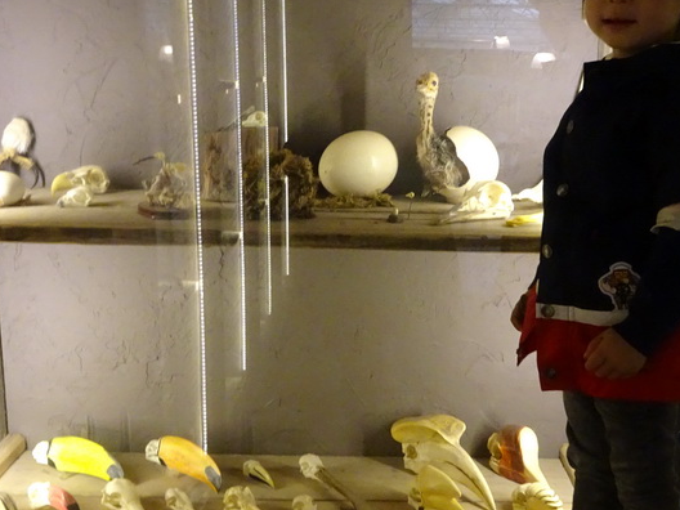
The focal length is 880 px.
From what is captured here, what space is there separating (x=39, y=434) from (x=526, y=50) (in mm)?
1148

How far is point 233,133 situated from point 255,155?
0.05 metres

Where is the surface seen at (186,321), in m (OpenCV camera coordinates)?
(-0.26, 0.11, 1.53)

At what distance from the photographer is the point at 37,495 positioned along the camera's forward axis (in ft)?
5.07

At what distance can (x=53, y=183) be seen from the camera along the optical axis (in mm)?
1588

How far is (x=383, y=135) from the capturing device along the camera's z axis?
1524 millimetres

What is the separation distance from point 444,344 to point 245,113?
569mm

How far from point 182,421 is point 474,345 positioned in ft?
1.78

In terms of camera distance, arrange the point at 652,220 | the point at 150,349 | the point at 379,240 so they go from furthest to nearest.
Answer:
the point at 150,349, the point at 379,240, the point at 652,220

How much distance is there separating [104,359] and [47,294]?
0.56 feet

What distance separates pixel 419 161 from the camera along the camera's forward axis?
150 cm

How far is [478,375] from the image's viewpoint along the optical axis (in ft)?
5.37

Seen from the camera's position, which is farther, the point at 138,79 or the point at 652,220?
the point at 138,79

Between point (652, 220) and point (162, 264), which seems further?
point (162, 264)

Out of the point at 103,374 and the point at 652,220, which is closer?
the point at 652,220

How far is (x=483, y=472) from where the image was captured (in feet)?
5.24

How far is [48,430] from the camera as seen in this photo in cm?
172

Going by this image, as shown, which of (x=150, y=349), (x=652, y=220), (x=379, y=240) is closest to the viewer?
(x=652, y=220)

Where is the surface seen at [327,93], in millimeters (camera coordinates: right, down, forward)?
(-20, -277, 1519)

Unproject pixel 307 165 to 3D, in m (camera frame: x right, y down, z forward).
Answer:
(-0.05, -0.14, 1.40)

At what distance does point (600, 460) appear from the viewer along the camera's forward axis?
3.97 ft

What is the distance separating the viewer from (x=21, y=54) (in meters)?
1.61

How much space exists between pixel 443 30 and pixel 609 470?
746 mm
